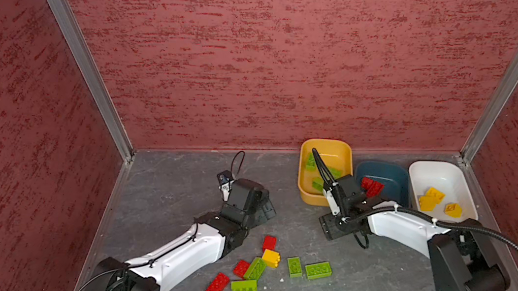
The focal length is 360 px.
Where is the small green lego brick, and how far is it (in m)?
(295, 266), 0.947 m
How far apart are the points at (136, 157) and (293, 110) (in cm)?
57.3
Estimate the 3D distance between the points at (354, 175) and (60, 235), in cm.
82.7
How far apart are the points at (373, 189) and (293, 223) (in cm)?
27.5
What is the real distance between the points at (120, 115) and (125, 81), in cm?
14.3
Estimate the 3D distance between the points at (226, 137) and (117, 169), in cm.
39.5
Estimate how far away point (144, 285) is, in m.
0.460
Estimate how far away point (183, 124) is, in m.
1.187
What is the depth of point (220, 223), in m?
0.661
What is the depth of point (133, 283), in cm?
49.0
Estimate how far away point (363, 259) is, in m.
0.991
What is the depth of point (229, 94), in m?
1.085
